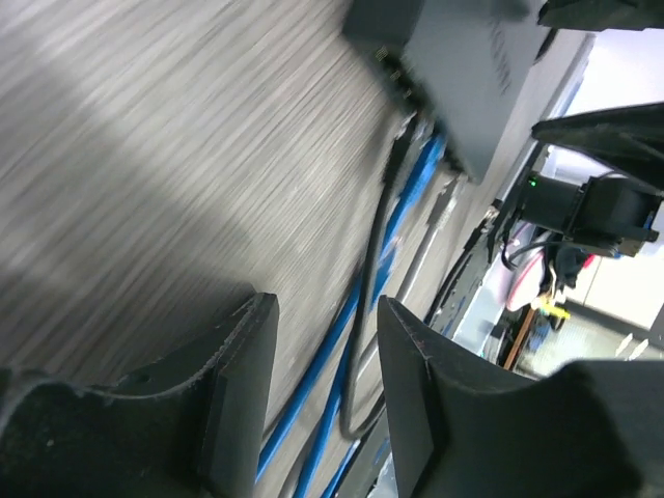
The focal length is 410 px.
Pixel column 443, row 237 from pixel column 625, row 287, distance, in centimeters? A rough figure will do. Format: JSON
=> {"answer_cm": 359}
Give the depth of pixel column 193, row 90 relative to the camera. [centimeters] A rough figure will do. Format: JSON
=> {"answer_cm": 10}
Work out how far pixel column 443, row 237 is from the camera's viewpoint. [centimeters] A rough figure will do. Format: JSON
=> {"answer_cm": 32}
